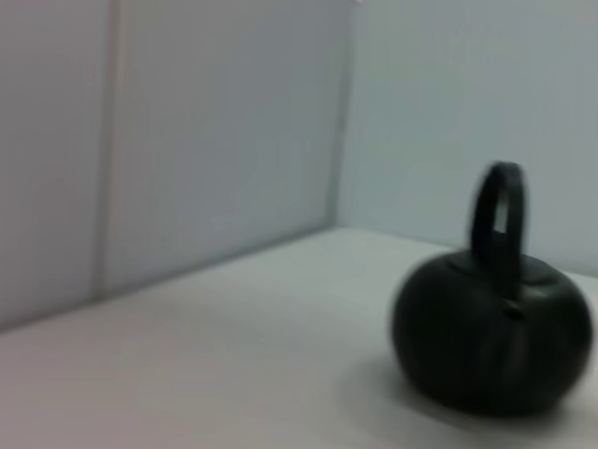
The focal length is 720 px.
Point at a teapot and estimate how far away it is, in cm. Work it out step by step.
Pixel: (490, 328)
Edges: (438, 256), (585, 365)
Size in pixels = sqrt((585 - 438)^2 + (365 - 256)^2) = 183 px
Physical size: about 11.1 cm
Distance from the camera = focal length * physical size / size in pixels = 720 * 11.1 / 183 = 43.7 cm
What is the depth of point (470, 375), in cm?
43.2
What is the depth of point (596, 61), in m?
0.804
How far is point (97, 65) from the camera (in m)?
0.517
